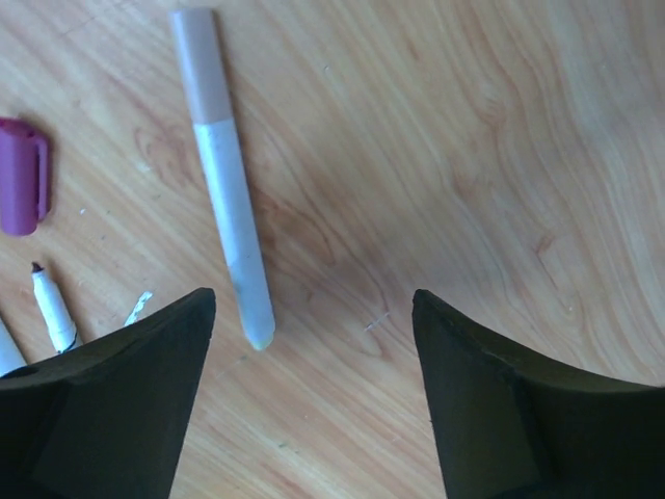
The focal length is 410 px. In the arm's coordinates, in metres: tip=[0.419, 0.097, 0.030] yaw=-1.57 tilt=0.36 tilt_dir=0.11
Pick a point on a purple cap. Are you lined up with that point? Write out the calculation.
Purple cap: at (24, 145)
Where the gripper would land: (314, 280)
Error right in the image ≈ -0.093 m
Error up in the image ≈ 0.055 m
Image right, in the arm's axes = (cos(yaw), sin(yaw)) = (cos(-1.57), sin(-1.57)) = (0.001, -1.000)
Image up, in the arm's axes = (-sin(yaw), cos(yaw)) = (1.000, 0.001)
Move = error right × image right + error up × image up = -0.093 × (0.001, -1.000) + 0.055 × (1.000, 0.001) = (0.055, 0.093) m
New position = tip + move = (0.419, 0.097) + (0.055, 0.093) = (0.474, 0.190) m
Length of the move = √(0.055² + 0.093²) = 0.108 m
Lined up (within 0.02 m)? 0.108 ≥ 0.02, so no
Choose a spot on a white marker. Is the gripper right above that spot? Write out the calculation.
White marker: at (192, 25)
Where the gripper would land: (314, 280)
Error right in the image ≈ -0.032 m
Error up in the image ≈ 0.089 m
Image right, in the arm's axes = (cos(yaw), sin(yaw)) = (cos(-1.57), sin(-1.57)) = (0.001, -1.000)
Image up, in the arm's axes = (-sin(yaw), cos(yaw)) = (1.000, 0.001)
Move = error right × image right + error up × image up = -0.032 × (0.001, -1.000) + 0.089 × (1.000, 0.001) = (0.089, 0.032) m
New position = tip + move = (0.419, 0.097) + (0.089, 0.032) = (0.508, 0.129) m
Length of the move = √(0.089² + 0.032²) = 0.095 m
Lined up (within 0.02 m)? 0.095 ≥ 0.02, so no
